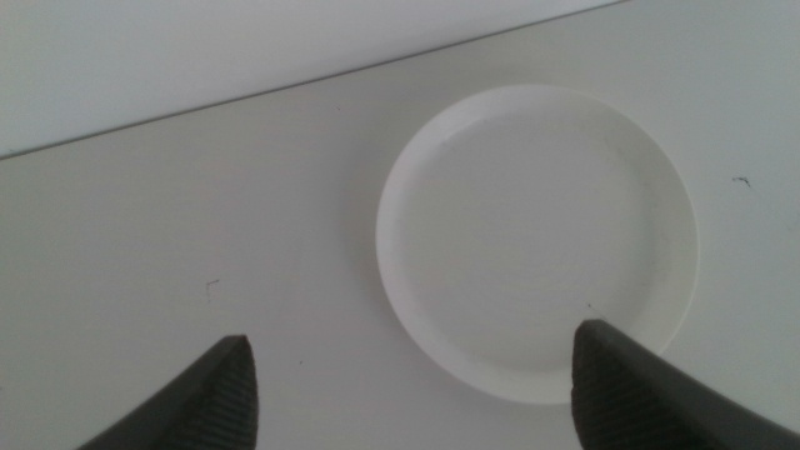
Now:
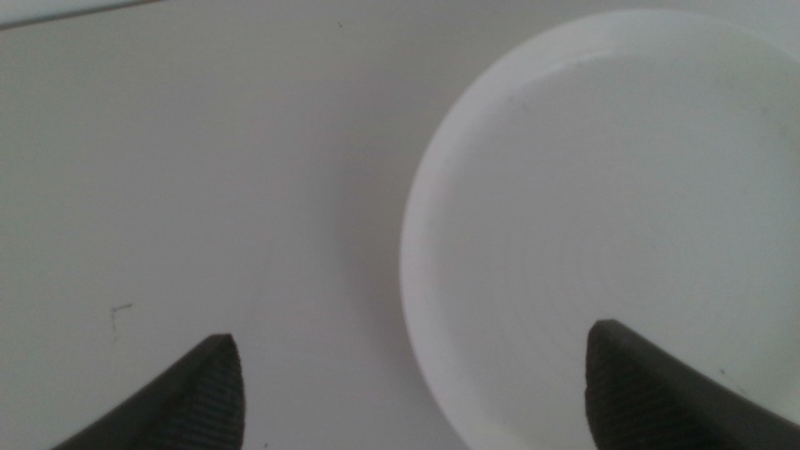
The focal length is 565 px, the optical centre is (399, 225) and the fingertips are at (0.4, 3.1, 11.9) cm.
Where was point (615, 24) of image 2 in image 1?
[503, 94]
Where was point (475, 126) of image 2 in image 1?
[421, 162]
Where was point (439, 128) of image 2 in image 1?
[397, 163]
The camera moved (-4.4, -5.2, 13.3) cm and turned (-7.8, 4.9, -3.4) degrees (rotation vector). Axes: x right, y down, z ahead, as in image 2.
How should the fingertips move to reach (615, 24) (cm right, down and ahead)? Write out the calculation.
In image 1: (503, 94)
Lens distortion: small
Corrected for the turn = (503, 94) rotated by (7.8, -4.9, 3.4) degrees = (467, 17)
Parallax in x = 467 - 615 = -148 px
Pixels from centre = 467 - 399 = 68 px
Depth = (focal length * move right - pixels from centre * move ahead) / parallax = (565 * (-4.4) - 68 * 13.3) / (-148) = (-2486 - 904.4) / (-148) = -3390.4 / (-148) = 22.9 cm
Right of the camera = (x - centre x) * depth / focal length = (615 - 399) * 22.9 / 565 = 8.8 cm
Down from the camera = (y - centre y) * depth / focal length = (24 - 225) * 22.9 / 565 = -8.1 cm
From the fingertips = (right, down, depth) - fingertips = (8.8, -8.1, 22.9) - (0.4, 3.1, 11.9) = (8.4, -11.2, 11.0) cm
Is that point where the fingertips would close? no
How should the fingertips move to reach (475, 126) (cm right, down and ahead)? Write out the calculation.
In image 1: (421, 162)
Lens distortion: small
Corrected for the turn = (421, 162) rotated by (7.8, -4.9, 3.4) degrees = (379, 82)
Parallax in x = 379 - 475 = -96 px
Pixels from centre = 379 - 399 = -20 px
Depth = (focal length * move right - pixels from centre * move ahead) / parallax = (565 * (-4.4) - (-20) * 13.3) / (-96) = (-2486 - (-266)) / (-96) = -2220 / (-96) = 23.1 cm
Right of the camera = (x - centre x) * depth / focal length = (475 - 399) * 23.1 / 565 = 3.1 cm
Down from the camera = (y - centre y) * depth / focal length = (126 - 225) * 23.1 / 565 = -4.0 cm
From the fingertips = (right, down, depth) - fingertips = (3.1, -4.0, 23.1) - (0.4, 3.1, 11.9) = (2.7, -7.1, 11.2) cm
Is that point where the fingertips would close? no
